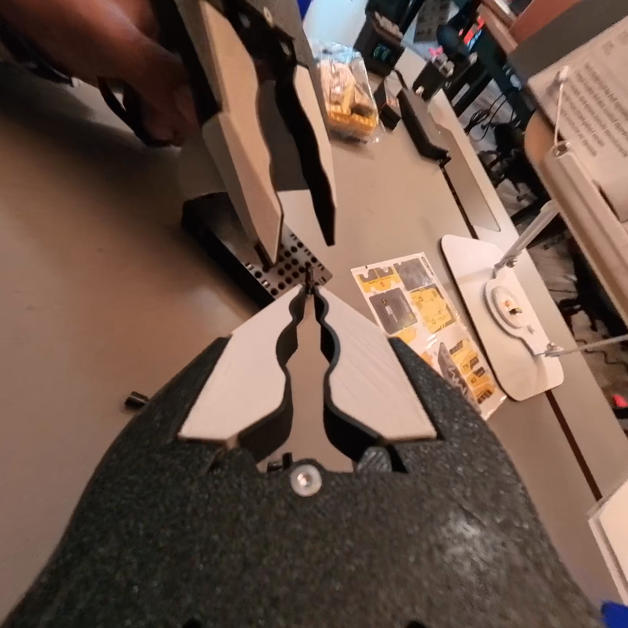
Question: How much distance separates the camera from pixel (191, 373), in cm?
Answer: 8.1cm

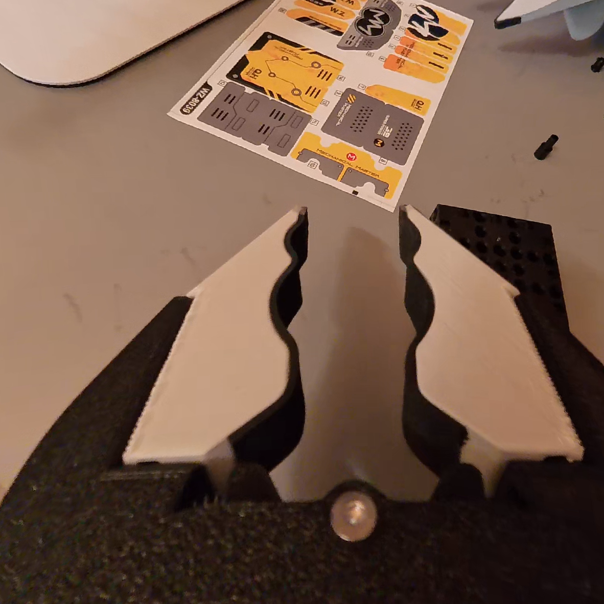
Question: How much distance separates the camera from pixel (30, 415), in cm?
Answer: 16.4cm

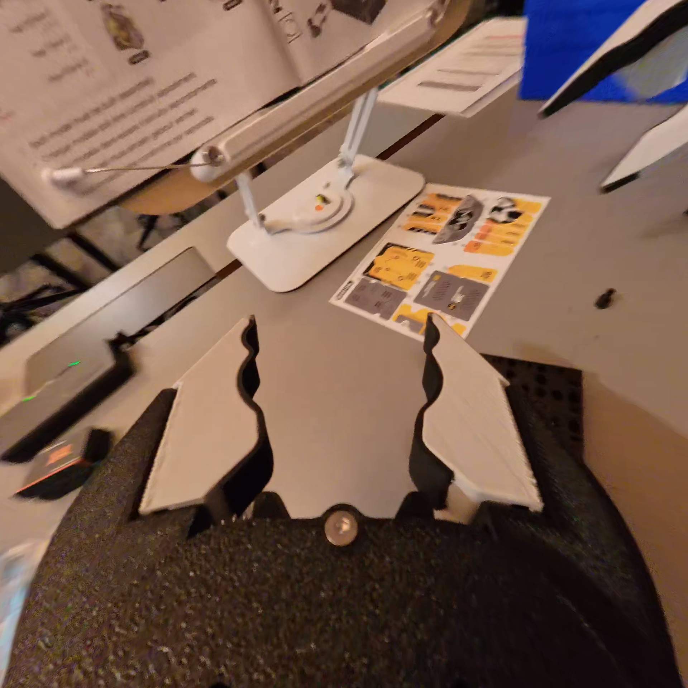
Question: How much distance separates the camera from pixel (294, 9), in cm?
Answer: 18.2cm

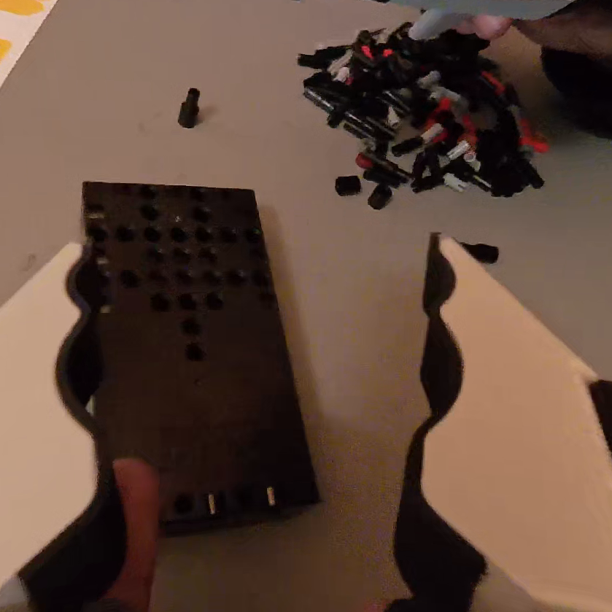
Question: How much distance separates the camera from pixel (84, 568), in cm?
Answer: 6.9cm

